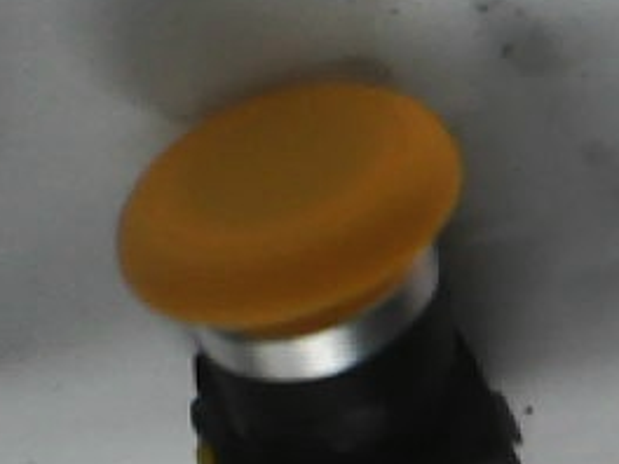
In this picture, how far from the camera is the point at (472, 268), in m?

0.147 m

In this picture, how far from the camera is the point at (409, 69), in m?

0.134 m

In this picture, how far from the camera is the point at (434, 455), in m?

0.131 m

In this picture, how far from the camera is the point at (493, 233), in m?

0.145 m

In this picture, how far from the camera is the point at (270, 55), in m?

0.131 m

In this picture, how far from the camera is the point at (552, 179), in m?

0.143 m

